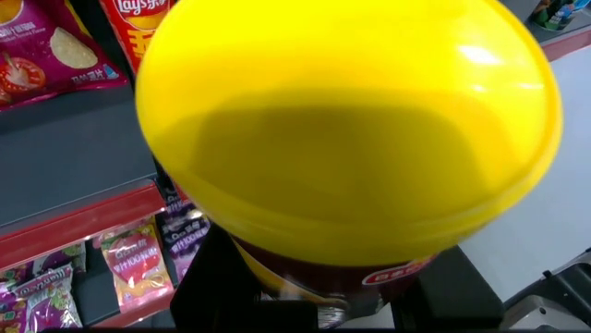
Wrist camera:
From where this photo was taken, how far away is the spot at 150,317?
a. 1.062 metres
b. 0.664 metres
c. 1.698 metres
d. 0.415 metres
b

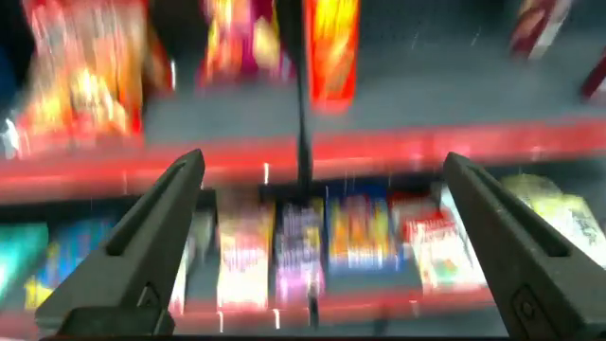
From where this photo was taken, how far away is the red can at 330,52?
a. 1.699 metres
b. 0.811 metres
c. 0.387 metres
c

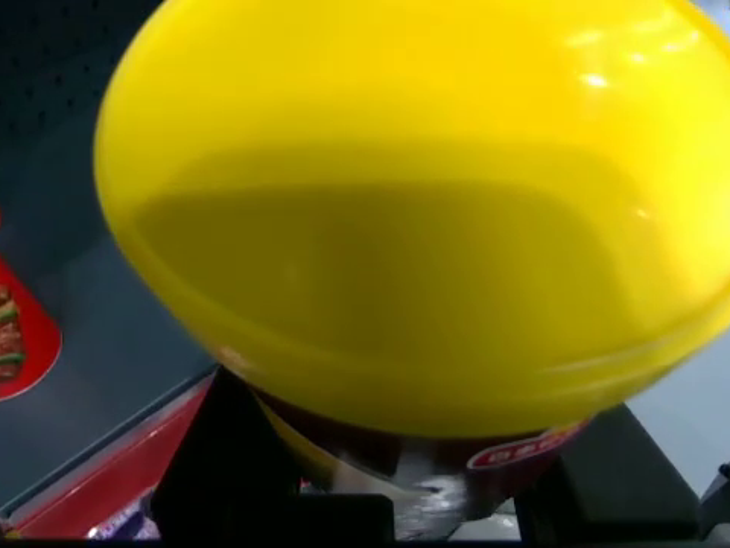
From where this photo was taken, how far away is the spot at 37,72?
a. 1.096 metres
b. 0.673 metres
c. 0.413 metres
c

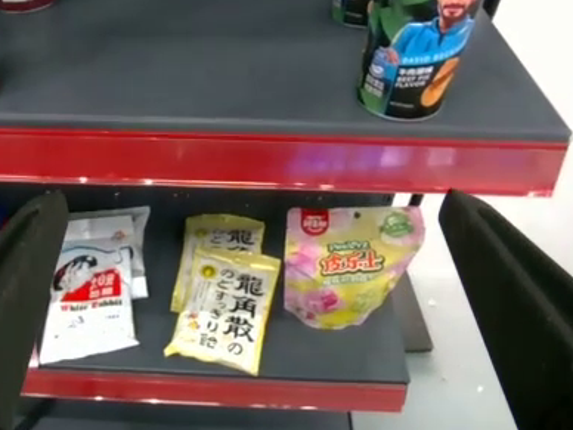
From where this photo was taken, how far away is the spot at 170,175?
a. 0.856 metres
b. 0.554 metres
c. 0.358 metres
c

